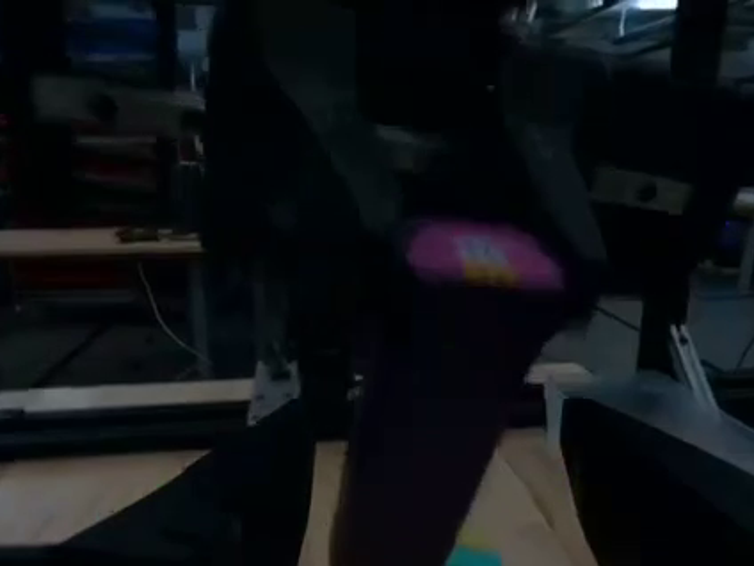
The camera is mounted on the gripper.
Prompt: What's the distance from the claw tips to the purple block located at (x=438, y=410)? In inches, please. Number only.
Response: 0.9

